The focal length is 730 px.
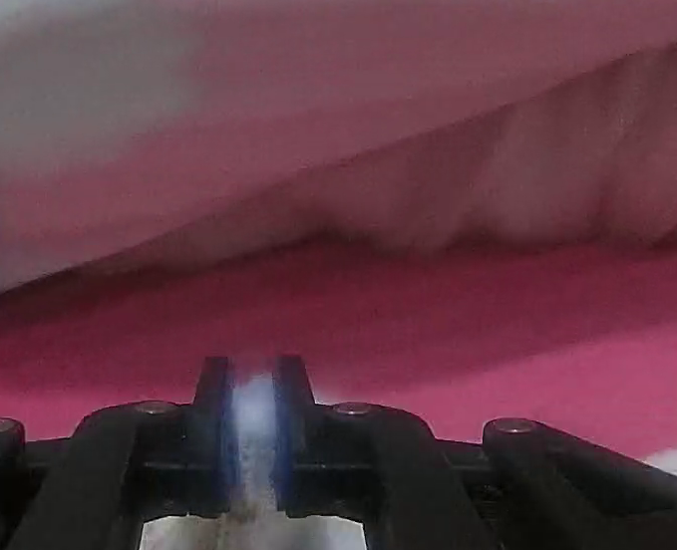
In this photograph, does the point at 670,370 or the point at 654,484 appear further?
the point at 670,370

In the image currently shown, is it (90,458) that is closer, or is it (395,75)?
(90,458)

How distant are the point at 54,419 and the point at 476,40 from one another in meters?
0.247

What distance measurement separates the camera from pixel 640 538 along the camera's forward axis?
2.66 inches

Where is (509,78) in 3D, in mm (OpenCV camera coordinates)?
(52, -58, 216)

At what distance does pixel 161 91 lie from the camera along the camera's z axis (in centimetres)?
21.3

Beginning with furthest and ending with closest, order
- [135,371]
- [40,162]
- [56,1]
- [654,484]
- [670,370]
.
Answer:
[135,371]
[670,370]
[40,162]
[56,1]
[654,484]

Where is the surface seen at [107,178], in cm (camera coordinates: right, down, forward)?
(-7.7, -3.2, 24.2)

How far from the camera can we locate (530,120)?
27.5cm

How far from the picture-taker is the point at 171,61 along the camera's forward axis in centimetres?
20.5

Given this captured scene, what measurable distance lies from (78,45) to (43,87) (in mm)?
21

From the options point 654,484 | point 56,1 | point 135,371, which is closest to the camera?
point 654,484

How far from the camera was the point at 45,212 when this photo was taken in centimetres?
25.6

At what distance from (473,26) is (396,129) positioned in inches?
1.93

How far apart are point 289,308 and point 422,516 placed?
28.8 cm

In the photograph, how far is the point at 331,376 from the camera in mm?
316

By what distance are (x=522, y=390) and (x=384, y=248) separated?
0.378 feet

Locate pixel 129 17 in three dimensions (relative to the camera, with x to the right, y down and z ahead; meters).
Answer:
(-0.058, -0.072, 0.195)

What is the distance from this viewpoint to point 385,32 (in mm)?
197

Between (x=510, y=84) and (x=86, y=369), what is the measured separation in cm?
24.0

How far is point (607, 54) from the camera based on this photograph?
0.212 metres

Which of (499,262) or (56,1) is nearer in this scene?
(56,1)

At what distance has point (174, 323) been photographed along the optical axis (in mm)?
365
